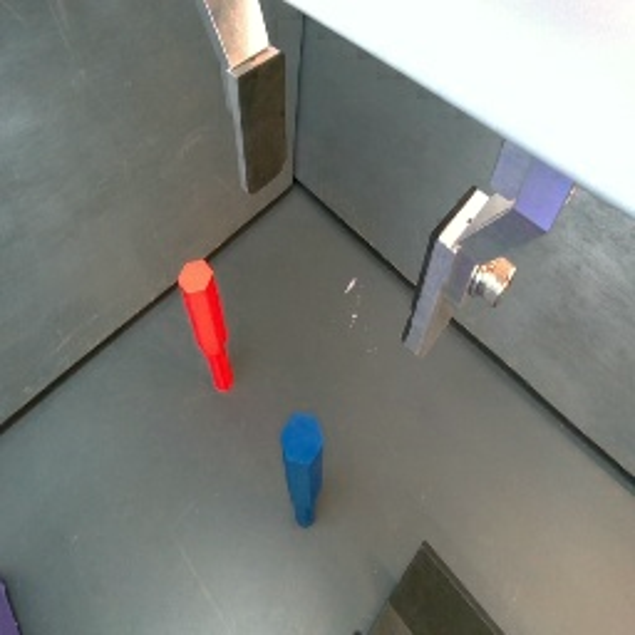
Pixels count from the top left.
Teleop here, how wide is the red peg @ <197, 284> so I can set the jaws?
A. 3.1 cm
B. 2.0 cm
B.
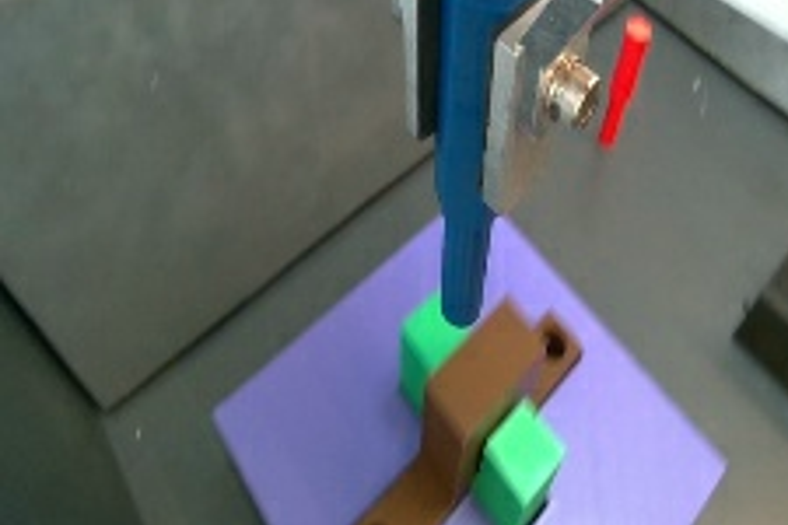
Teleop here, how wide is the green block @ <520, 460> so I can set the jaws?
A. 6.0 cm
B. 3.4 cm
B.
